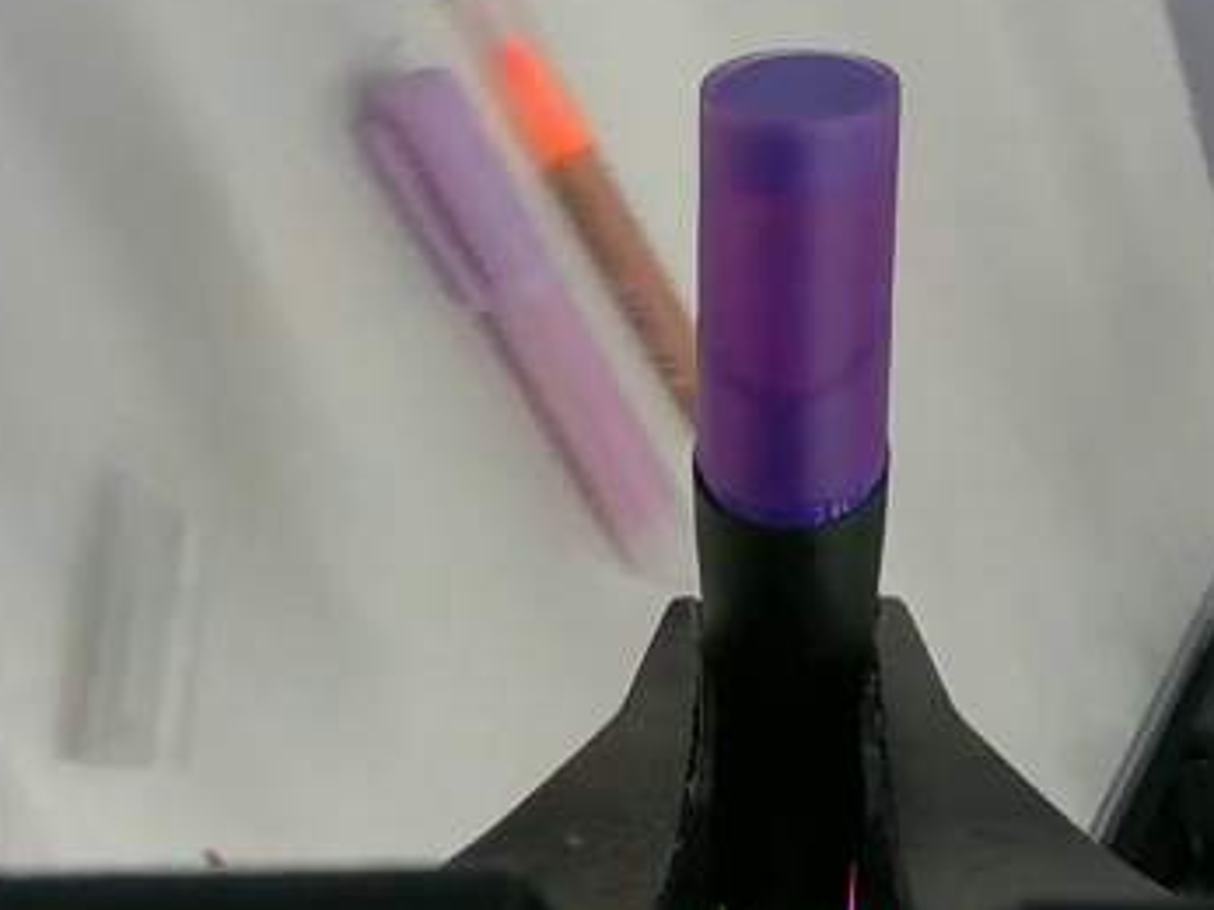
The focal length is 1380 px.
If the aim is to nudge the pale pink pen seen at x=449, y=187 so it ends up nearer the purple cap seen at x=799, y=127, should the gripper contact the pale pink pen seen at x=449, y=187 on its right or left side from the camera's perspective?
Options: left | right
left
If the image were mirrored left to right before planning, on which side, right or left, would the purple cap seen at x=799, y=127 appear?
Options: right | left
left
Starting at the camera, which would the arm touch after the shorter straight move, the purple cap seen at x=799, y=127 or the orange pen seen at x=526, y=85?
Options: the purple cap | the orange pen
the purple cap
